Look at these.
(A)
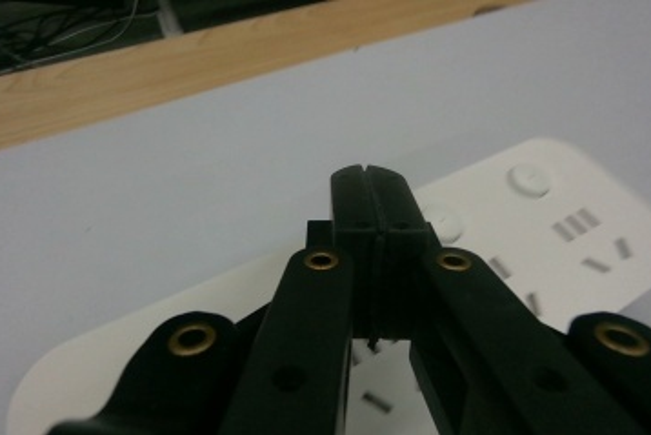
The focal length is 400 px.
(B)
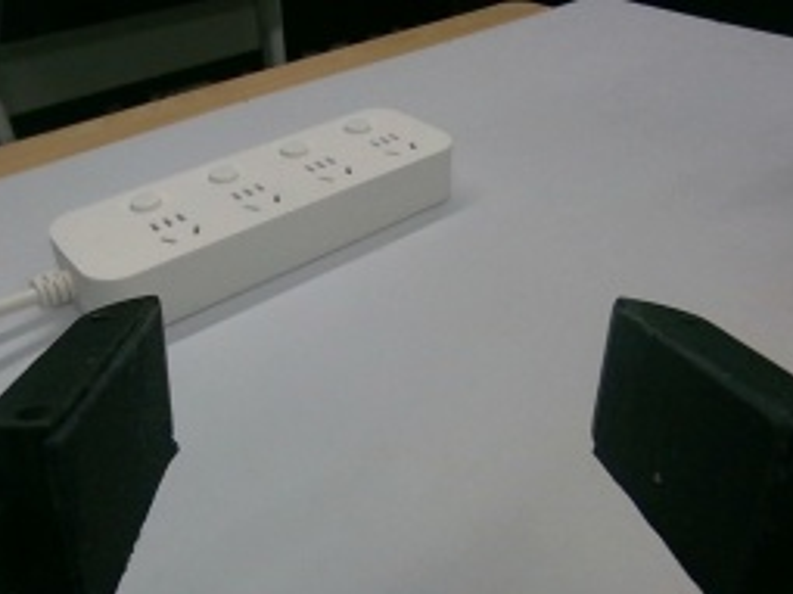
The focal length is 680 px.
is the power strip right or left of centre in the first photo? Right
